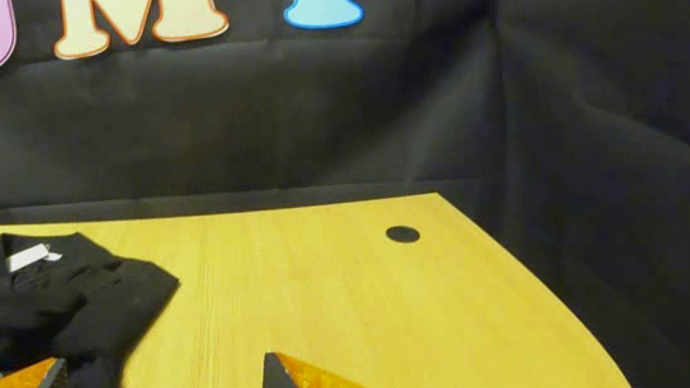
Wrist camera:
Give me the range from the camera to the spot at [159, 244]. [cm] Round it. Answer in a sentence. The estimated depth of the spot at [159, 244] from the camera is 56 centimetres.
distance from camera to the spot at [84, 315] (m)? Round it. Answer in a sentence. The spot at [84, 315] lies at roughly 0.36 metres from the camera.
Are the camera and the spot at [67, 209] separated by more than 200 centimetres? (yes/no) No.
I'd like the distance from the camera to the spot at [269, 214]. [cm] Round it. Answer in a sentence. The spot at [269, 214] is at a depth of 68 centimetres.
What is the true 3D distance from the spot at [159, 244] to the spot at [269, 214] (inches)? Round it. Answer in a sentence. From the spot at [159, 244] to the spot at [269, 214] it is 8 inches.
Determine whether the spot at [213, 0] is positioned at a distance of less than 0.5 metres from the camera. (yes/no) No.
